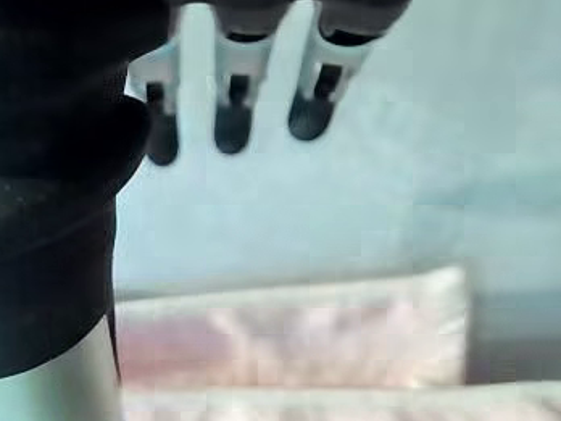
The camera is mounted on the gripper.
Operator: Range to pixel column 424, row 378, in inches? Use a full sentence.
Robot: The depth of pixel column 424, row 378 is 10.8 in.
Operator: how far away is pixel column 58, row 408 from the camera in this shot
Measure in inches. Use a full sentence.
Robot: The range from the camera to pixel column 58, row 408 is 2.8 in.
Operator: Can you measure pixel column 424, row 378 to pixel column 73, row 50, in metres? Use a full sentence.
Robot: The straight-line distance between pixel column 424, row 378 and pixel column 73, row 50 is 0.265 m.
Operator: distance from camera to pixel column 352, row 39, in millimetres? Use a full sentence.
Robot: Looking through the camera, pixel column 352, row 39 is about 118 mm away.
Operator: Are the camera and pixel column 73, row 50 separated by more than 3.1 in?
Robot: nope
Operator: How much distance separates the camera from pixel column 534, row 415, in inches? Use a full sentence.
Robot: From where the picture was taken, pixel column 534, row 415 is about 10.5 in away.
